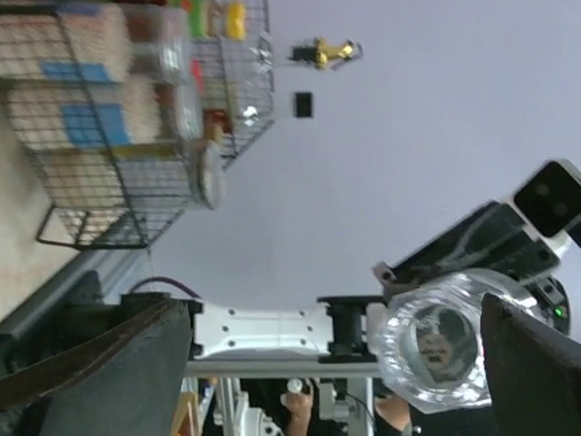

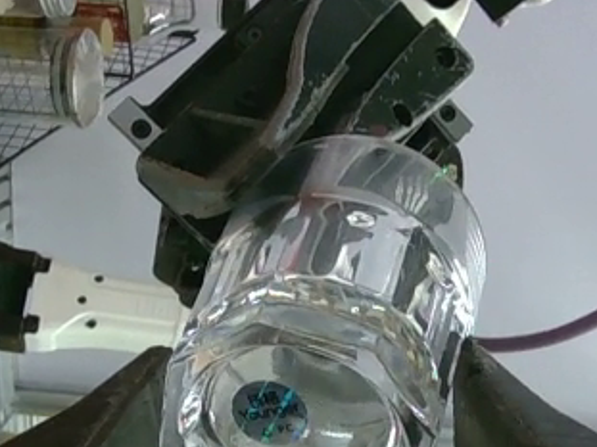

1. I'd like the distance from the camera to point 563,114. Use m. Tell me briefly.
0.820 m.
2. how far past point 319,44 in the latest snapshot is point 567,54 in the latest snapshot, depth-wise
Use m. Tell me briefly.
About 0.594 m further away.
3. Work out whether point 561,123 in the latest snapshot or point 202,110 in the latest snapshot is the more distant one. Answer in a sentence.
Point 561,123 in the latest snapshot lies farther out.
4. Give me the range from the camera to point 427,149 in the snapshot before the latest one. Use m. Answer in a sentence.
I'd say 0.812 m.
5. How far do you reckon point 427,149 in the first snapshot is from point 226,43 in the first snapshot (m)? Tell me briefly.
Just about 0.385 m.
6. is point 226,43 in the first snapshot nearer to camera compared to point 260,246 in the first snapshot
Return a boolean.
true
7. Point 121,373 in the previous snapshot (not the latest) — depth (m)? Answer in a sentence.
I'd estimate 0.103 m.
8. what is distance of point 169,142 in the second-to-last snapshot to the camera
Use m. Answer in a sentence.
The depth is 0.524 m.
